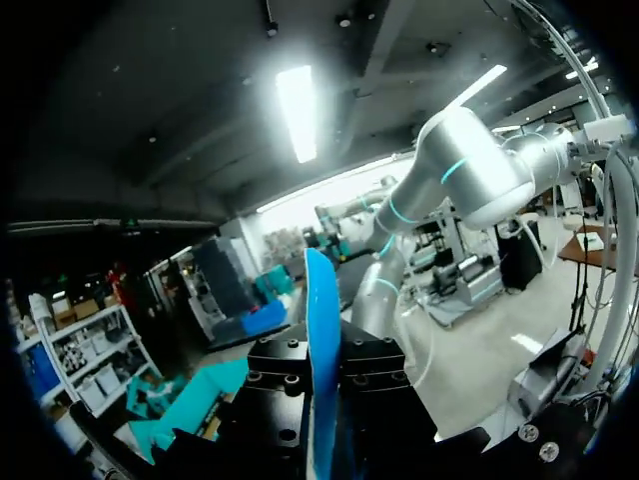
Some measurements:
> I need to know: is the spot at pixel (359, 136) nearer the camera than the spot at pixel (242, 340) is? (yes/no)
No.
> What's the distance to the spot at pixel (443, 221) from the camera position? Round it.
1.9 m.
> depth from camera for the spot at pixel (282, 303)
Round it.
1.6 m.
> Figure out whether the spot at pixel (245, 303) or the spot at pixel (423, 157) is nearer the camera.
The spot at pixel (423, 157).
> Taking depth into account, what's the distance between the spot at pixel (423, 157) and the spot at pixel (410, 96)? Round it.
4.3 m.
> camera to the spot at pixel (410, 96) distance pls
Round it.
3.2 m.
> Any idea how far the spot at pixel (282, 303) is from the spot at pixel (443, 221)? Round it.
1.7 m.
